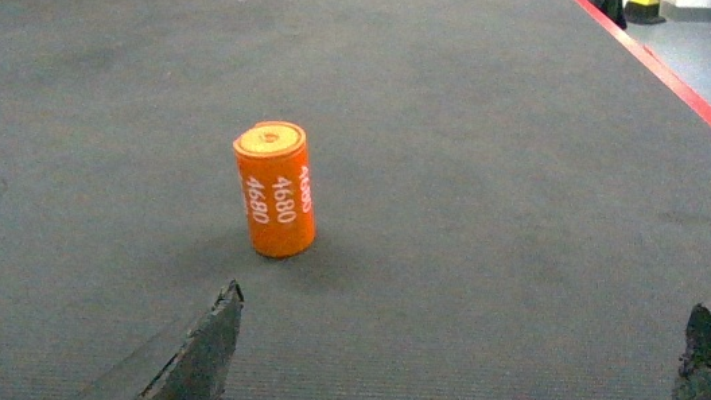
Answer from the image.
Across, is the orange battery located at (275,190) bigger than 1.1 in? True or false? True.
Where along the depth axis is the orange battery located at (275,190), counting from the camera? It's about 34.1 cm away.
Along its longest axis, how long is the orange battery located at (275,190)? I'd say 9.2 cm.
